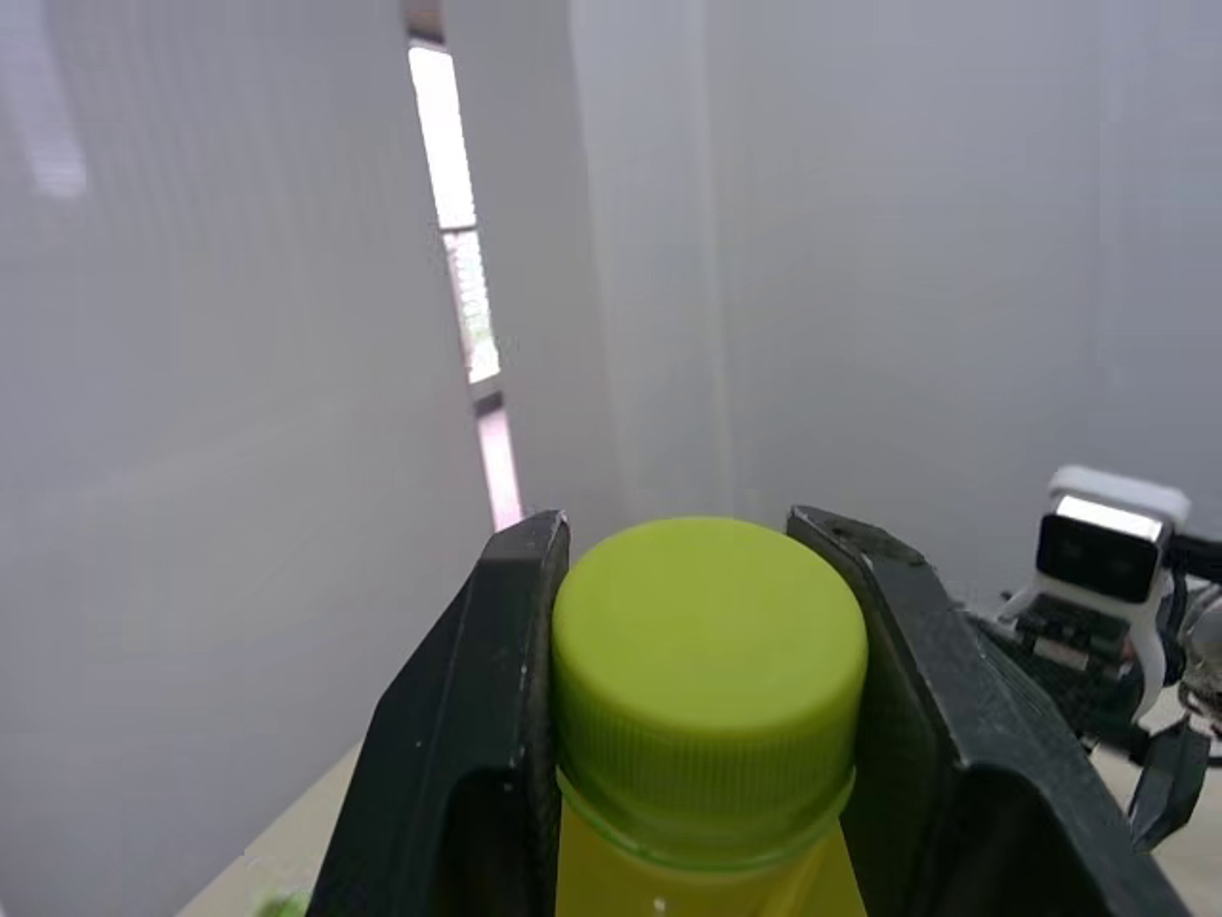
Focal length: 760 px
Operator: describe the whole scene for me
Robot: a dark two-fingered gripper is holding a bottle with a yellow-green ridged cap. behind it are big pale grey panels with a narrow bright gap between them. on the right there's another black and white robotic device over a light surface.
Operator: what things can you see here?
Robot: a capped bottle, gripper fingers, another robotic device, pale panels
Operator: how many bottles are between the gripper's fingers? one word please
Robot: one
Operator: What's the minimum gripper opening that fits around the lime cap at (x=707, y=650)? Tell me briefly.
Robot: The physical width of the lime cap at (x=707, y=650) comes out to 0.028m.
